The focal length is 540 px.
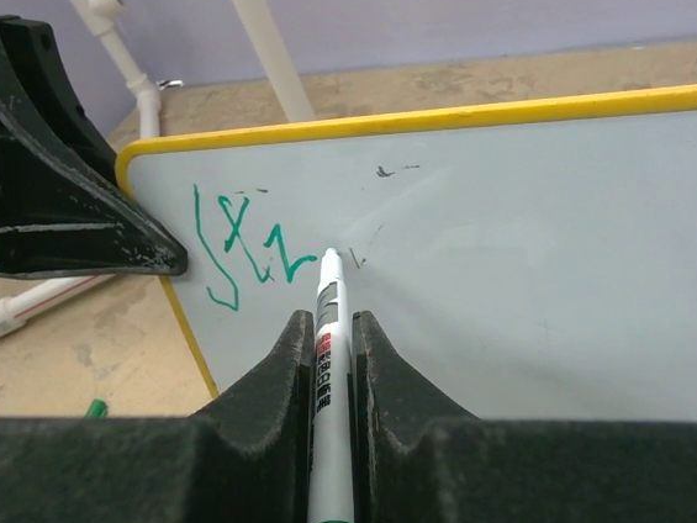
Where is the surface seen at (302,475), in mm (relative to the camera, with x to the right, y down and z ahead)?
(-8, 38, 94)

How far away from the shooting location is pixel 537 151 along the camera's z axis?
0.16 metres

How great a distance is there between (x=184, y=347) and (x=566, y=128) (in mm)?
374

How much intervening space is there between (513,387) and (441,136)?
0.341 ft

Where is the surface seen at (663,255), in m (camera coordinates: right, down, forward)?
(0.094, -0.002, 0.160)

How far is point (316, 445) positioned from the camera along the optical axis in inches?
3.90

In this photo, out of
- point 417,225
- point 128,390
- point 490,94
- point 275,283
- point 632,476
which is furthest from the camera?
point 490,94

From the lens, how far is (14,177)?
217mm

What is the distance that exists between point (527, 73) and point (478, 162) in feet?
1.44

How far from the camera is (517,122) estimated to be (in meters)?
0.16

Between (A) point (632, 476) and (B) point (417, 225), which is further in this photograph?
(B) point (417, 225)

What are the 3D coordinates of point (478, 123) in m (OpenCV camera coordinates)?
(0.039, -0.041, 0.161)

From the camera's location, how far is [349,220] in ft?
0.66

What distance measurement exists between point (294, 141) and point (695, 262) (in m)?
0.13

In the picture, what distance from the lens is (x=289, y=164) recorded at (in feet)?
0.65

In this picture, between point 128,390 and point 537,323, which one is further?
point 128,390

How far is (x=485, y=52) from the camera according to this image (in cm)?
63.2

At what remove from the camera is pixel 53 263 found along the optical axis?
0.775 feet

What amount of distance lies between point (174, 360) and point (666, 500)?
0.45 meters

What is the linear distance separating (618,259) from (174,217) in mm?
178

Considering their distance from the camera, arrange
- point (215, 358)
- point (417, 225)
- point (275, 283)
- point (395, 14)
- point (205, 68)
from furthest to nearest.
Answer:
point (205, 68), point (395, 14), point (215, 358), point (275, 283), point (417, 225)

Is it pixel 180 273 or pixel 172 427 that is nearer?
pixel 172 427

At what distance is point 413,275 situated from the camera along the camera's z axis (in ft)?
0.66
